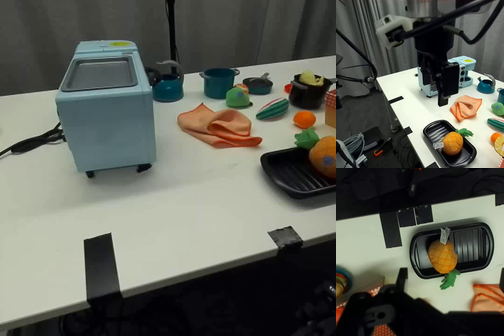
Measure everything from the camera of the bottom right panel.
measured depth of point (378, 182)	49.9 cm
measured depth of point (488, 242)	52.0 cm
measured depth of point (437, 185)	125.1 cm
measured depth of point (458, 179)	124.9 cm
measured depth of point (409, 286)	58.5 cm
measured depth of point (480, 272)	58.8 cm
